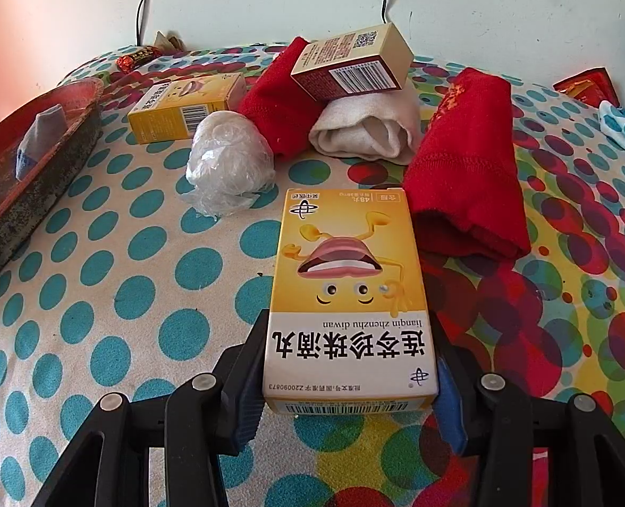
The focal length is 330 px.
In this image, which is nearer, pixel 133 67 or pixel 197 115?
pixel 197 115

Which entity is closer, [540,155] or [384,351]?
[384,351]

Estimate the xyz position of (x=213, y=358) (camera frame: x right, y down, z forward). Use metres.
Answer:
(-0.041, 0.043, 0.124)

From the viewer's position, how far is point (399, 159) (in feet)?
0.598

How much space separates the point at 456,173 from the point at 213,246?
118 mm

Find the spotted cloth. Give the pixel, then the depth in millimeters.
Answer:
[110, 302], 142 millimeters

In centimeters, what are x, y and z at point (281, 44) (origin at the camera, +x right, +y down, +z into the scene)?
(-4.4, -25.7, 34.4)

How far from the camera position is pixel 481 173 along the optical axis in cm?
11.8

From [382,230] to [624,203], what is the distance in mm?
208

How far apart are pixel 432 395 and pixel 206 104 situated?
215 mm

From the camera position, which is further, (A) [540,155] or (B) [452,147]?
(A) [540,155]

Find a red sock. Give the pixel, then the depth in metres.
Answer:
[466,164], 0.120 metres

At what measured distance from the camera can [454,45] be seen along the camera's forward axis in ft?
0.932

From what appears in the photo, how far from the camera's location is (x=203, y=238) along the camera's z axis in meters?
0.163

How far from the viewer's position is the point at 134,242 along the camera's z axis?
6.51 inches

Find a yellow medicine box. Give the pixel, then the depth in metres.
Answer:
(349, 291), 0.103 metres

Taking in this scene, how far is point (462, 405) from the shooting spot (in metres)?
0.068

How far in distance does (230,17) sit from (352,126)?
31.6 cm

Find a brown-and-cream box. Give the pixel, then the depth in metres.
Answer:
(354, 63), 0.143 metres

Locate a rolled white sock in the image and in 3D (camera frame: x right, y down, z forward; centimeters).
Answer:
(365, 132), at (2.8, -6.6, 16.8)

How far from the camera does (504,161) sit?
12.3 cm

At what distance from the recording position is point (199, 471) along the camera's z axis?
0.168 feet
